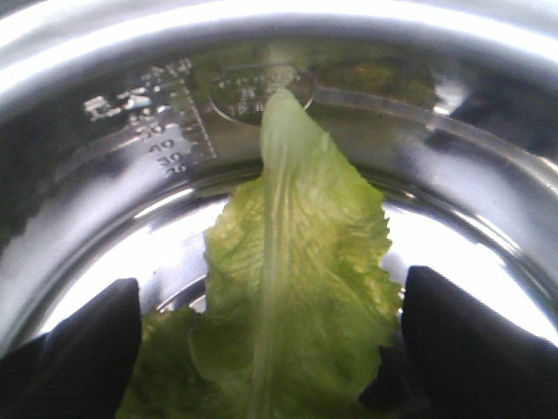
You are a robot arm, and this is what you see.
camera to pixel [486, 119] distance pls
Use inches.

roughly 4.1 in

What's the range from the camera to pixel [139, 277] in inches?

roughly 5.7 in

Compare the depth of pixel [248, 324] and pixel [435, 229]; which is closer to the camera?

pixel [248, 324]

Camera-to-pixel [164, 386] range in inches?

roughly 4.4 in

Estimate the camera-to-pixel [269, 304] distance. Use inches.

roughly 4.1 in

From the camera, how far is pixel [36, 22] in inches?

roughly 3.9 in

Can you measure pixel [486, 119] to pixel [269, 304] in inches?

roughly 2.7 in

